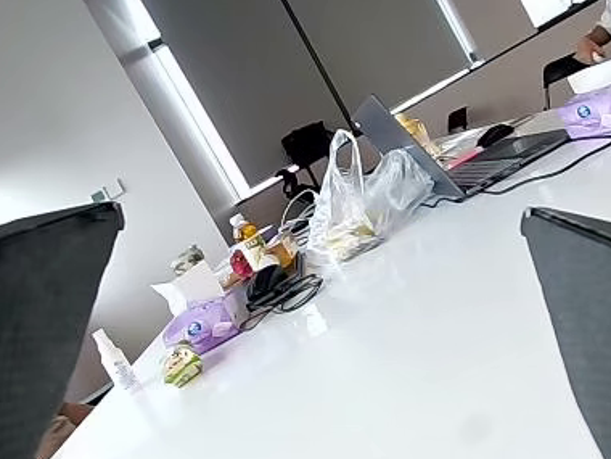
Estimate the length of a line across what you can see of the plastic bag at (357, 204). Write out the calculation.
Physical size ≈ 17.3 cm
Edge pixels: (318, 194), (405, 217)
Apparent size = √((405 - 318)² + (217 - 194)²) = 90 px
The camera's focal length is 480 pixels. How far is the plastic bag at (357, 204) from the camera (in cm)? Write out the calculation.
Depth = focal length · physical size / apparent size = 480 · 17.3 / 90 = 92.3 cm
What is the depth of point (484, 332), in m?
0.399
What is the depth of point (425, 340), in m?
0.445
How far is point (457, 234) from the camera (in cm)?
69.1
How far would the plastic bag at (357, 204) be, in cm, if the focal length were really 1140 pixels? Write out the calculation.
Depth = focal length · physical size / apparent size = 1140 · 17.3 / 90 = 219.1 cm
